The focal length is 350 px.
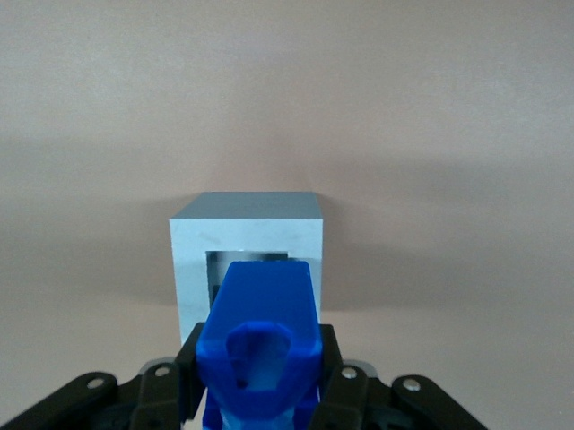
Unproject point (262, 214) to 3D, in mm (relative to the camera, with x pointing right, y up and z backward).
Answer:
(-17, 1, -209)

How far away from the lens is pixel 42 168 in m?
0.269

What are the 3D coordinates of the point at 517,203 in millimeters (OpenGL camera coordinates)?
(185, 10, -281)

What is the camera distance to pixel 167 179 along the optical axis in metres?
0.272

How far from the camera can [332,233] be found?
28.6 centimetres

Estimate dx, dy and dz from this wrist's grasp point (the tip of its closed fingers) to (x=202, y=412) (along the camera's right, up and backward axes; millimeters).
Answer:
(-53, -87, -88)

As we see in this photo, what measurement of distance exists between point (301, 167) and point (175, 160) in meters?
0.099

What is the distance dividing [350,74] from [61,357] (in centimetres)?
35.3

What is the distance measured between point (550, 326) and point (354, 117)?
0.262 meters

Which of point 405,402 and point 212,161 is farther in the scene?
point 212,161

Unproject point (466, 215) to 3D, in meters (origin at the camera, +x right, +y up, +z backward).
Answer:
(0.145, 0.000, -0.283)

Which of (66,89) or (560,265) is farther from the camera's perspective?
(560,265)

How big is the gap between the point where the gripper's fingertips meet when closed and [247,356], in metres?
0.023

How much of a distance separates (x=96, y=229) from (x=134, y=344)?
0.366 feet

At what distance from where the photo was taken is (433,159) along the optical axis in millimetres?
271

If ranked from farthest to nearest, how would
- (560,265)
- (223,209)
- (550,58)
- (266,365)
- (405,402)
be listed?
(560,265) → (550,58) → (223,209) → (266,365) → (405,402)

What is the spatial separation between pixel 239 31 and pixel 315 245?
0.162m

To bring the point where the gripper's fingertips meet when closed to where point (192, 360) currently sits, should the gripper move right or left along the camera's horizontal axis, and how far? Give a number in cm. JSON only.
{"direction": "left", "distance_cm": 2.4}

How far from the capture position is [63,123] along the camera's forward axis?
10.23 inches

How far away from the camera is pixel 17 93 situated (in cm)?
25.4

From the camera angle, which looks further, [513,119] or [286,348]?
[513,119]

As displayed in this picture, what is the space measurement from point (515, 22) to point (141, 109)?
0.917ft

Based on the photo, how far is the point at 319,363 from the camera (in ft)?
0.404

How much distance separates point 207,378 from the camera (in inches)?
4.69

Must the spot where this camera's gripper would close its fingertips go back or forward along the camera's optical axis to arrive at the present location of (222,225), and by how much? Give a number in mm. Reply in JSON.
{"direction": "forward", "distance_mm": 45}

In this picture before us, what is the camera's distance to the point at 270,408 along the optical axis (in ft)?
0.377

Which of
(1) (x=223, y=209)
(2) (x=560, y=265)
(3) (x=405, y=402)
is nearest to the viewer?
(3) (x=405, y=402)
